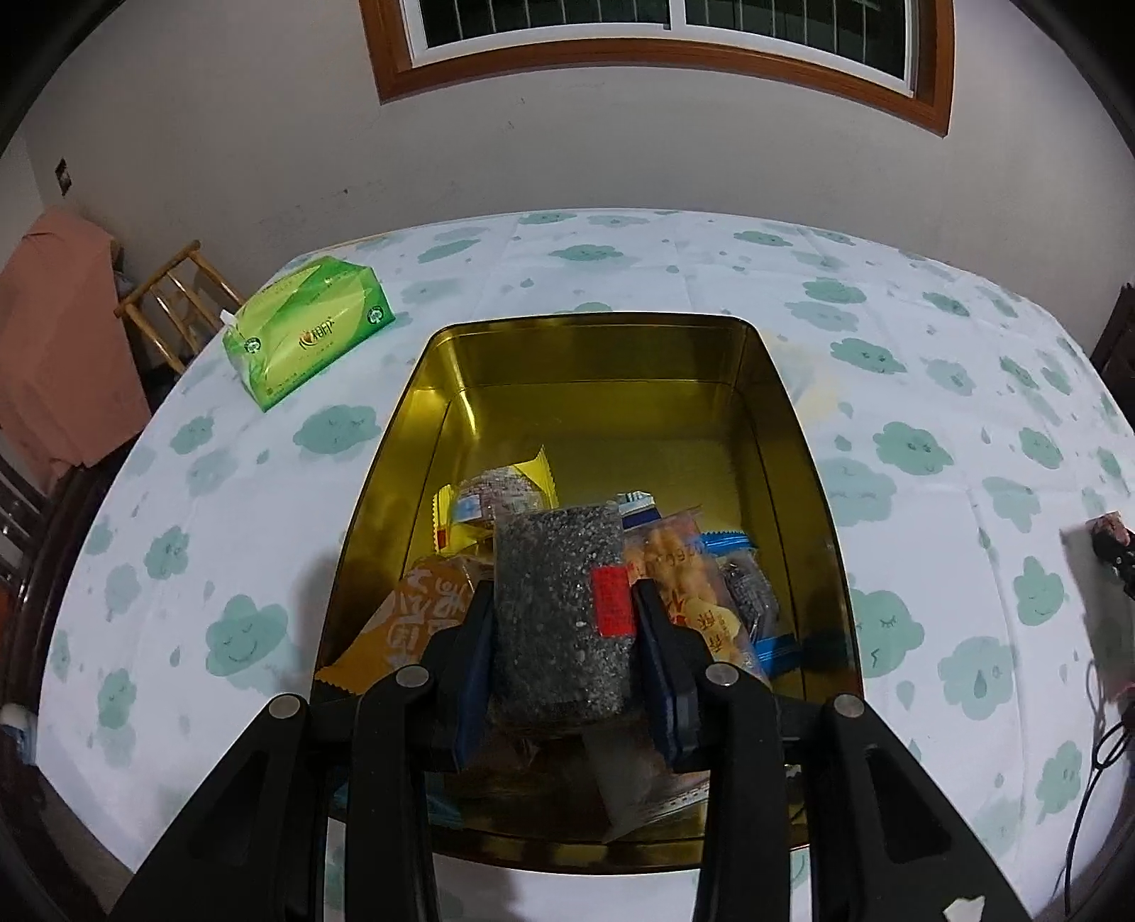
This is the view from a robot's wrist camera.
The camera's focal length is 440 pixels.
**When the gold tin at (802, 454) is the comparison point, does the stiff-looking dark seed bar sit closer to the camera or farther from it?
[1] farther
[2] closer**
[2]

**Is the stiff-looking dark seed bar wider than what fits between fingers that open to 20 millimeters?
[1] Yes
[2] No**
[1]

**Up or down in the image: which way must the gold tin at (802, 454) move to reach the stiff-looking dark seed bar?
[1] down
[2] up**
[1]

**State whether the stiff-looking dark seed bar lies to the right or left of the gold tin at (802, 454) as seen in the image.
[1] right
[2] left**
[2]

